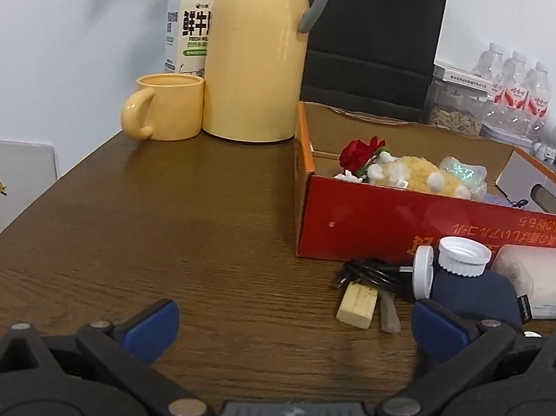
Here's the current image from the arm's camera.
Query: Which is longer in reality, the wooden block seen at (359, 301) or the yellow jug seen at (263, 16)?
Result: the yellow jug
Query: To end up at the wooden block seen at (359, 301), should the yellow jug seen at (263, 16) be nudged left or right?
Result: right
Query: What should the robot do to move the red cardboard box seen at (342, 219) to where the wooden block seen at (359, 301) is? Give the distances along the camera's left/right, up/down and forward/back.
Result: 8 millimeters right / 52 millimeters down / 29 millimeters back
